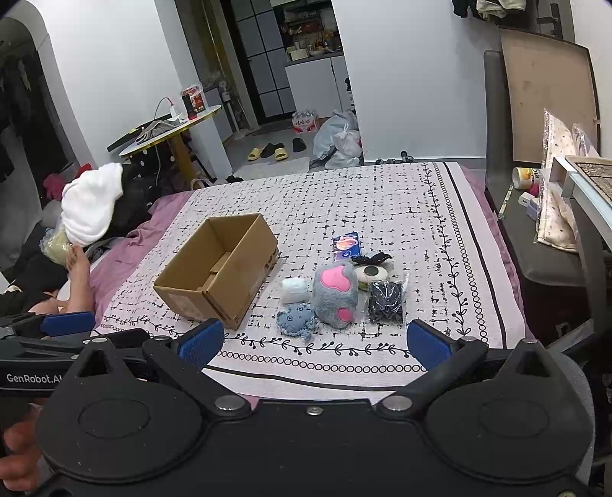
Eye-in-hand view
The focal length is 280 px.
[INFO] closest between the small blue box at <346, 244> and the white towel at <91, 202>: small blue box
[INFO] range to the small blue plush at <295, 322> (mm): 442
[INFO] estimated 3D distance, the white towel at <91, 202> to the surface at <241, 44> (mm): 3121
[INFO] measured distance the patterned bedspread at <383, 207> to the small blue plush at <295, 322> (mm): 371
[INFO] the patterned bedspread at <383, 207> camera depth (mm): 668
